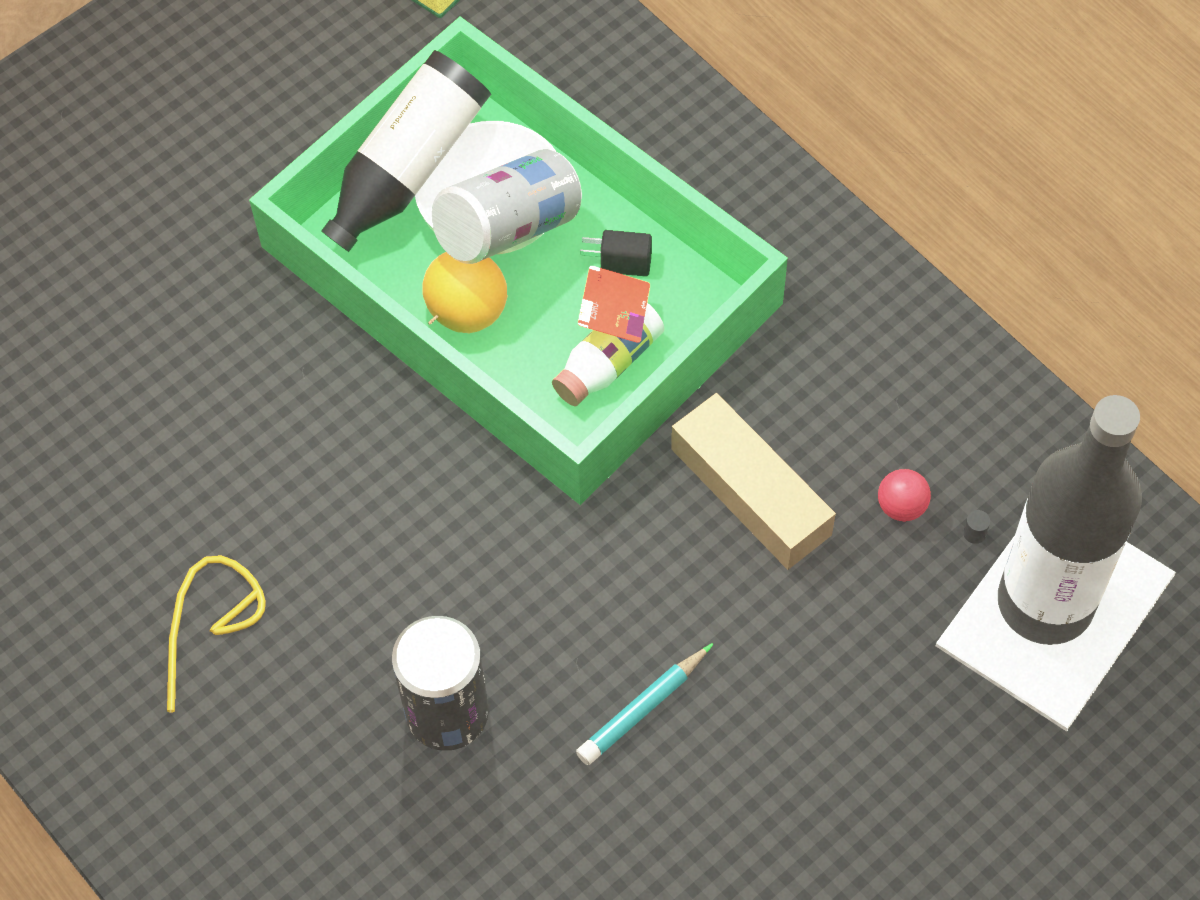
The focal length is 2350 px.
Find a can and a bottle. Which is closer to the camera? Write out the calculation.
Can: at (506, 206), depth ≈ 191.3 cm
Bottle: at (1073, 530), depth ≈ 162.7 cm
Depths: 162.7 < 191.3
Closer to the camera: bottle
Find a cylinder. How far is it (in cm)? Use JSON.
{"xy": [976, 526], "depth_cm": 190.3}
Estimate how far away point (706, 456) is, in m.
1.917
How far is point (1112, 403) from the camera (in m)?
1.549
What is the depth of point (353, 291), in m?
1.973
